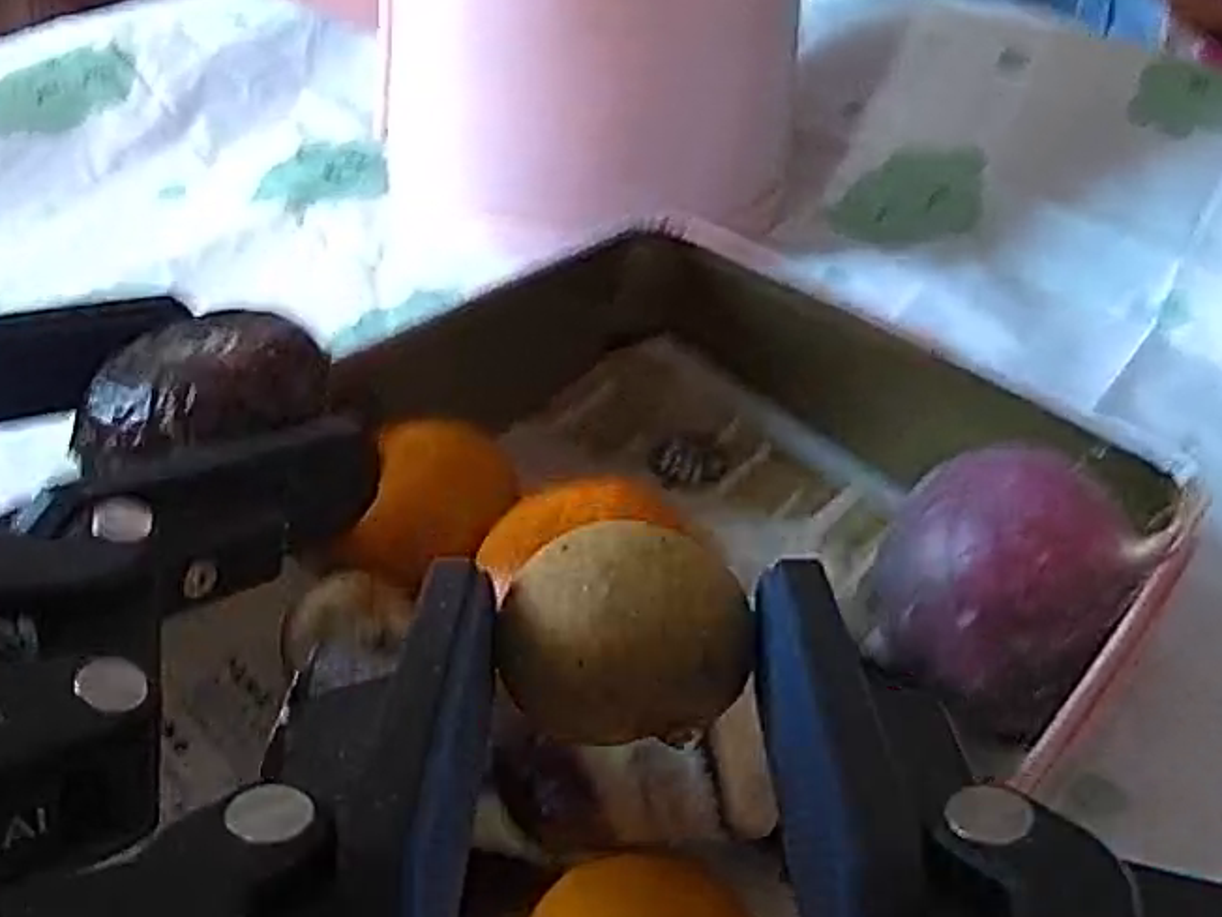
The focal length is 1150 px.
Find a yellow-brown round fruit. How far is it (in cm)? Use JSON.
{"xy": [625, 629], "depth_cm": 11.2}
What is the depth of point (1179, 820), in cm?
18.4
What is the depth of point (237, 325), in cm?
16.1
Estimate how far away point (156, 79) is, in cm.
41.3
